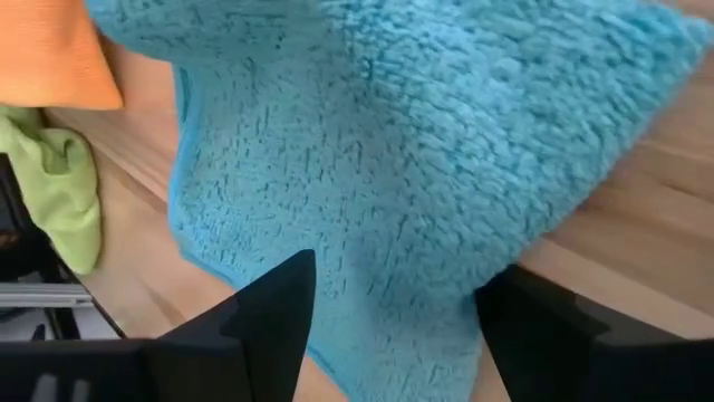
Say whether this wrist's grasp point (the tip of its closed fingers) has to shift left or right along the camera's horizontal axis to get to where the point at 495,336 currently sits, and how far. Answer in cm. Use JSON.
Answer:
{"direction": "right", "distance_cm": 2.2}

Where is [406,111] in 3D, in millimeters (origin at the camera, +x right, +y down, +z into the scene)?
(10, -21, 83)

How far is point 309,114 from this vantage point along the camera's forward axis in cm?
10.7

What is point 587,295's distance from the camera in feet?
0.256

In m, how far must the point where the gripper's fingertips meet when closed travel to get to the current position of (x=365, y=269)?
0.010

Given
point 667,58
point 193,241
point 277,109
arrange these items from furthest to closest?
point 193,241
point 277,109
point 667,58

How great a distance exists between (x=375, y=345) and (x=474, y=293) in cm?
4.1

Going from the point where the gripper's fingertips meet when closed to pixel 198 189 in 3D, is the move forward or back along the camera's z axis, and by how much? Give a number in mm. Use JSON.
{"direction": "forward", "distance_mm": 40}

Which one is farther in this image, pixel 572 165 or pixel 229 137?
pixel 229 137

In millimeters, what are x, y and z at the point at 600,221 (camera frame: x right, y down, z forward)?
(48, 4, 72)

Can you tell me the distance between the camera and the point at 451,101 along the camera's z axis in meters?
0.078

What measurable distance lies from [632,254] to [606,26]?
0.140ft

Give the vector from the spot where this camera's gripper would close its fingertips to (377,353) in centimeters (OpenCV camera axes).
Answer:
(-0.6, 3.0, 0.7)

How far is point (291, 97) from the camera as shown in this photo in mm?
109

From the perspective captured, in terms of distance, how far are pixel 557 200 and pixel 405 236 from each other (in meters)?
0.037

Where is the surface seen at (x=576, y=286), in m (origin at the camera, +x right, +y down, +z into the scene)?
(0.047, 0.019, 0.079)

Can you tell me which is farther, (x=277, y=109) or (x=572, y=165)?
(x=277, y=109)

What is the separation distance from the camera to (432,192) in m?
0.085

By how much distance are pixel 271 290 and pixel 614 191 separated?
0.072 metres

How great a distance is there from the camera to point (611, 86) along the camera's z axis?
0.064 meters

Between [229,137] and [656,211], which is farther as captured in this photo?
[229,137]

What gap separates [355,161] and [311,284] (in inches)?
1.39

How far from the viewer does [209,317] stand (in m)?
0.065

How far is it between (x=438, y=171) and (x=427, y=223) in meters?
0.014

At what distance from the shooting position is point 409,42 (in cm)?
7.9

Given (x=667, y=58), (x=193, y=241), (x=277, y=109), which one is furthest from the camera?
(x=193, y=241)

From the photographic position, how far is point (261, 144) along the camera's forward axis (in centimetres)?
12.4
